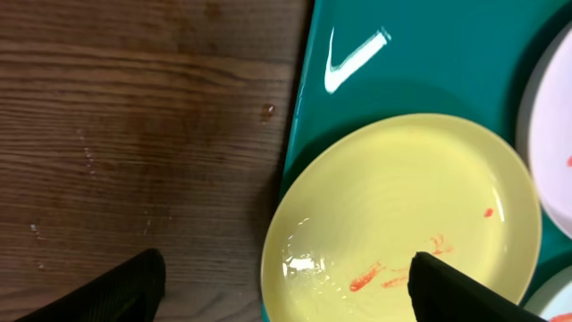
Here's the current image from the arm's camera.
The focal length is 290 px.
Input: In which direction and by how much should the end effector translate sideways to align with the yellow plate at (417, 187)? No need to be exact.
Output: 88 millimetres right.
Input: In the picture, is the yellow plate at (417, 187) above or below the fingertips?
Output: Above.
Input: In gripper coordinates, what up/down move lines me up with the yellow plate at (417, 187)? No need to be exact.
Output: 29 millimetres down.
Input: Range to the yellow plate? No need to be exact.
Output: 194 millimetres.
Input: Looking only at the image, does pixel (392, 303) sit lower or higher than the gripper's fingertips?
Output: Lower.
